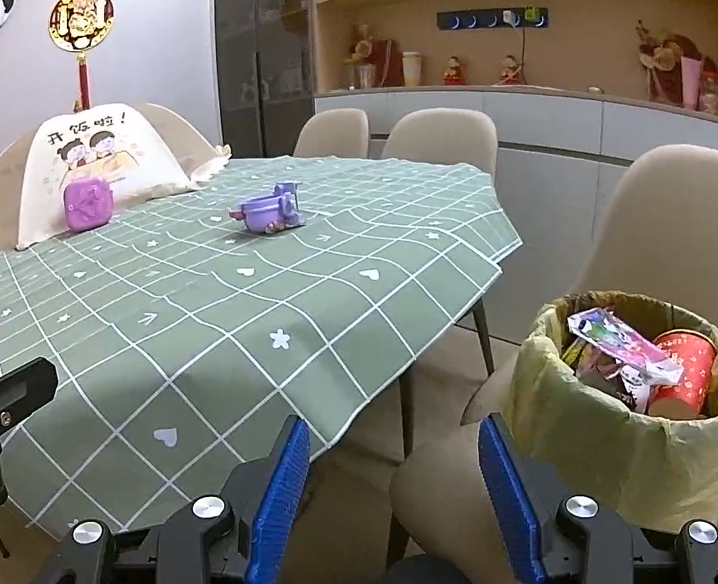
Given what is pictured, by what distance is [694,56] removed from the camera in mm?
967

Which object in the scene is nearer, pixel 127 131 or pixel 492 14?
pixel 127 131

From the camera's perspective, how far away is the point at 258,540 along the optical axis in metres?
0.07

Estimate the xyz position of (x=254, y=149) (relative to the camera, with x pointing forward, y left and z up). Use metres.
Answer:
(2.255, 0.592, 0.798)

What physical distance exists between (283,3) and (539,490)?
229.5cm

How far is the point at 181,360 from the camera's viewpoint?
250 mm

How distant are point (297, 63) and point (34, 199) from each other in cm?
158.3

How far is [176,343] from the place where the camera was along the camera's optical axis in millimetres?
264

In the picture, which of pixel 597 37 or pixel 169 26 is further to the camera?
pixel 169 26

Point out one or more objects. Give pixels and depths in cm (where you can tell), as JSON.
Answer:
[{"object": "table", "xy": [227, 304], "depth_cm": 31.1}, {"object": "trash bin", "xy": [634, 408]}]

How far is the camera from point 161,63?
77.97 inches

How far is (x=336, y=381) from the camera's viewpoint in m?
0.29

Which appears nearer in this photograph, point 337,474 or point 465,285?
point 465,285

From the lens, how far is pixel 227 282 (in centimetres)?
34.8

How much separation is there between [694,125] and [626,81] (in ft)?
1.29

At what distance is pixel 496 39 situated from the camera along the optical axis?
1.45m

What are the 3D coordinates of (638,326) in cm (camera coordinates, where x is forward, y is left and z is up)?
(39.5, -30.5, -3.3)

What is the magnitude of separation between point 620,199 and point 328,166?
1.932ft
